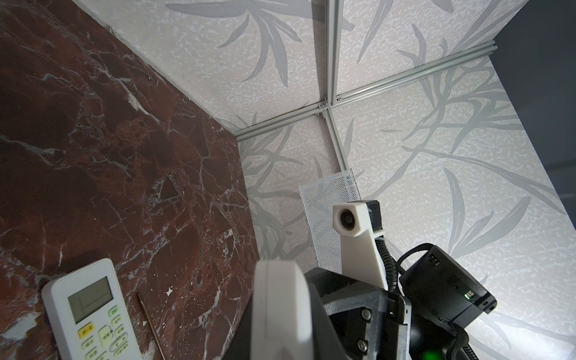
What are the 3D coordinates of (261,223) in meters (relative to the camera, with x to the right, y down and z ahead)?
(-0.095, 0.156, 0.769)

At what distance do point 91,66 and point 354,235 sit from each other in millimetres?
401

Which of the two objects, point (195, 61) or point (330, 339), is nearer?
point (330, 339)

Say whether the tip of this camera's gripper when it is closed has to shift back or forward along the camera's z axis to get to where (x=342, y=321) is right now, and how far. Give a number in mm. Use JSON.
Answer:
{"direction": "forward", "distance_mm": 80}

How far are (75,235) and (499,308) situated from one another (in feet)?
3.221

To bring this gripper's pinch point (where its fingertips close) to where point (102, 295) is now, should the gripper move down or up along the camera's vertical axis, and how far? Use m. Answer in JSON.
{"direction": "down", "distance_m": 0.063}

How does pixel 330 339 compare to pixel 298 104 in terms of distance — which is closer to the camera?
pixel 330 339

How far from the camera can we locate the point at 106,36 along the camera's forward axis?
0.317 metres

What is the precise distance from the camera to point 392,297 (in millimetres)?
174

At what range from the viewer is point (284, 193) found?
772 mm

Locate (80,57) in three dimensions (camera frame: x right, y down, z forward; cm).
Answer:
(-27.5, -15.2, 26.9)

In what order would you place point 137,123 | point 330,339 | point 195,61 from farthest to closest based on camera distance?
point 195,61 > point 137,123 > point 330,339

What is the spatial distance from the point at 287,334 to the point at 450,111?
2.949ft

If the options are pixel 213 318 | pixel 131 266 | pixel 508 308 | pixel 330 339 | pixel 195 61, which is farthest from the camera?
pixel 508 308

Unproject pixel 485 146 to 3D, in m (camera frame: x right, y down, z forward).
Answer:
(0.654, -0.103, 0.664)

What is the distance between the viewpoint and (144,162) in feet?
1.075

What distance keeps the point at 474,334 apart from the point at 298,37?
92.5 cm

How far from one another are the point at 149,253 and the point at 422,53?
878 millimetres

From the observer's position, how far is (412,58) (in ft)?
2.172

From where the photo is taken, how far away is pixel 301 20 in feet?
1.466

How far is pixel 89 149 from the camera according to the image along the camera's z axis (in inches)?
9.85

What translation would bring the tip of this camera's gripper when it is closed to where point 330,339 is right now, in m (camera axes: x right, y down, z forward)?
(0.014, -0.004, -0.031)

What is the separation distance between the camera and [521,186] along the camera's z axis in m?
0.627

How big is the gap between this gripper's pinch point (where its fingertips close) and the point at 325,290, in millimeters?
122

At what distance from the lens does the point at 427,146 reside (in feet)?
2.291

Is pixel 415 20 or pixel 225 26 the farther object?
pixel 415 20

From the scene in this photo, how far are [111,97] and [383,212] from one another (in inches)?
29.47
